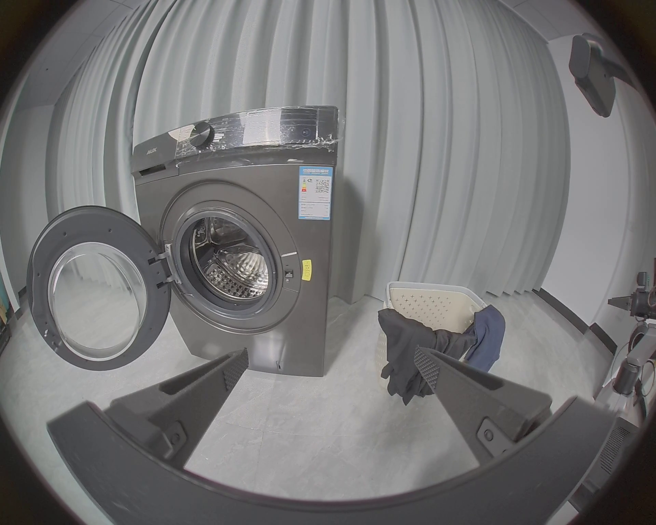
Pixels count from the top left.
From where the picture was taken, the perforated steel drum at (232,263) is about 0.73m away.
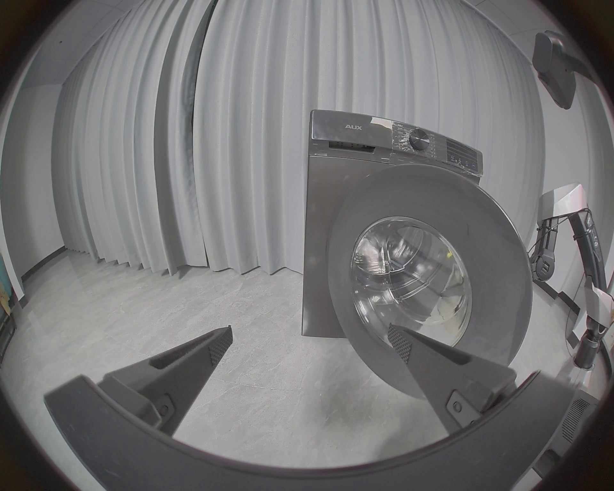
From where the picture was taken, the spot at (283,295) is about 0.96m away.
